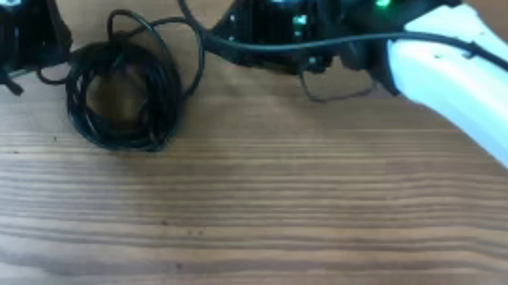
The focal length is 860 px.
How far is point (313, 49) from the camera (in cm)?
73.2
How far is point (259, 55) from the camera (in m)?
0.744
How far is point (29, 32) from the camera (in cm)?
75.0
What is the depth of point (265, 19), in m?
0.753
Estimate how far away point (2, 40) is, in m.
0.705
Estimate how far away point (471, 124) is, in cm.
54.9
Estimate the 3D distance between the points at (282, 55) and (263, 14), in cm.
4.1
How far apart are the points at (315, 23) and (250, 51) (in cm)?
6.2
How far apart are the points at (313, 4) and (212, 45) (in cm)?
13.1
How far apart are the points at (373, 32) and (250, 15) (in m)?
0.161
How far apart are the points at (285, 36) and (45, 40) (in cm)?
21.0
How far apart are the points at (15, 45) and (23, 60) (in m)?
0.033
